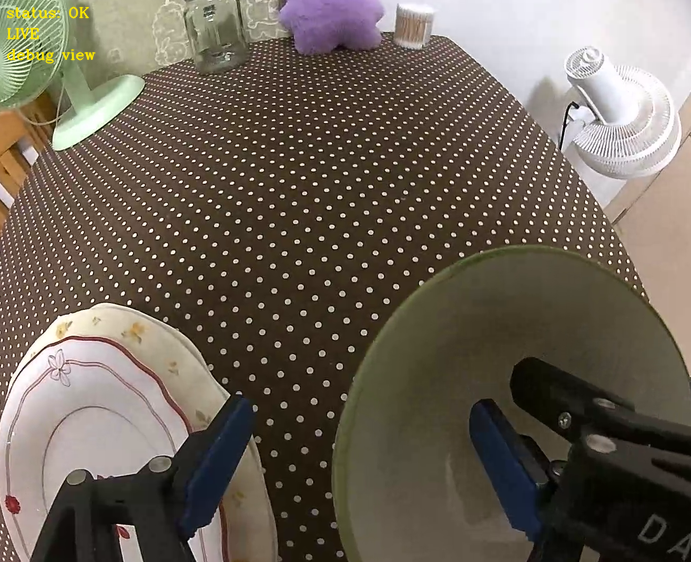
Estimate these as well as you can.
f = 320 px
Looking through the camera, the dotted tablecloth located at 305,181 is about 23.6 centimetres away.
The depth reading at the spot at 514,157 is 26.5 centimetres.
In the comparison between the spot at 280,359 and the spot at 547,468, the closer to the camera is the spot at 547,468.
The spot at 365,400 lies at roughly 7.2 centimetres from the camera.
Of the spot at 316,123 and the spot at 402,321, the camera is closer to the spot at 402,321.
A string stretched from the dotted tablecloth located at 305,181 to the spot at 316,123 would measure 8.1 centimetres.
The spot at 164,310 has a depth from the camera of 18.5 centimetres.
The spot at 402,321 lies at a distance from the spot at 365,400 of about 2.2 centimetres.
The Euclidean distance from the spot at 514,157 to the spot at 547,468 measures 28.7 centimetres.
